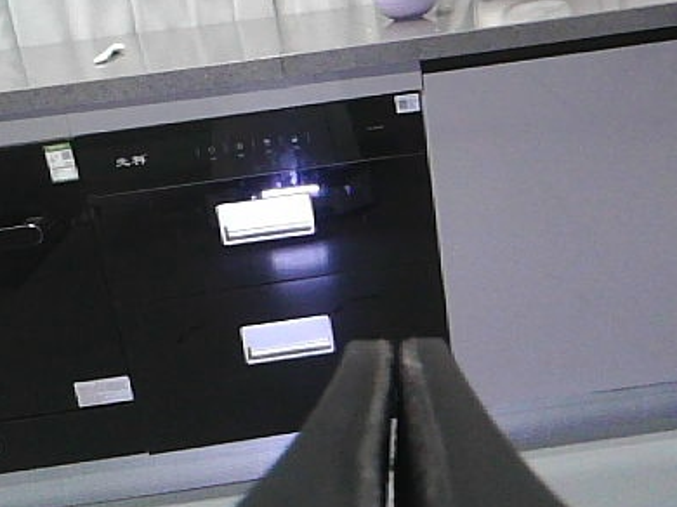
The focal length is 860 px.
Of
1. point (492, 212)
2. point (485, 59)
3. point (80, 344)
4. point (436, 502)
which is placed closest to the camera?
point (436, 502)

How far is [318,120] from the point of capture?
4.796ft

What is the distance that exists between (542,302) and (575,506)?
355mm

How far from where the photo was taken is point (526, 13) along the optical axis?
1480 millimetres

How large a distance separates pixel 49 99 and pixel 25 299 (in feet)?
1.21

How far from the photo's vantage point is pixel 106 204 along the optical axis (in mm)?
1522

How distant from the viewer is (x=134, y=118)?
4.795 feet

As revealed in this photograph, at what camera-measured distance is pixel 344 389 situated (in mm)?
102

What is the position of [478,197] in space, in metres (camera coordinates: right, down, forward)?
(0.245, -0.099, 1.509)

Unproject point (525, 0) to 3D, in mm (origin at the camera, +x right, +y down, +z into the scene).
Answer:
(361, -490, 1634)

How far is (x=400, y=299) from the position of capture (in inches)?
62.68

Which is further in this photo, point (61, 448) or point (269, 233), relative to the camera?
point (61, 448)

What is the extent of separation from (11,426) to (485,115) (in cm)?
103.7

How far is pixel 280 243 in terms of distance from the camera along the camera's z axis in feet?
5.09

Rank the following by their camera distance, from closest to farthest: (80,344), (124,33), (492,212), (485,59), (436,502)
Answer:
(436,502), (485,59), (492,212), (80,344), (124,33)

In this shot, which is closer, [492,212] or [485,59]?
[485,59]

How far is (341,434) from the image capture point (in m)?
0.09

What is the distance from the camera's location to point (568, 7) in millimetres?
1479

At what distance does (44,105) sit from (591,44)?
35.59 inches

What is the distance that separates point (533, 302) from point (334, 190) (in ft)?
1.40

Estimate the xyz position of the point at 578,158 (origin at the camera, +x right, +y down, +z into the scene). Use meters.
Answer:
(0.418, -0.164, 1.478)

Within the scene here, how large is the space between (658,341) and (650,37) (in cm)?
57.7
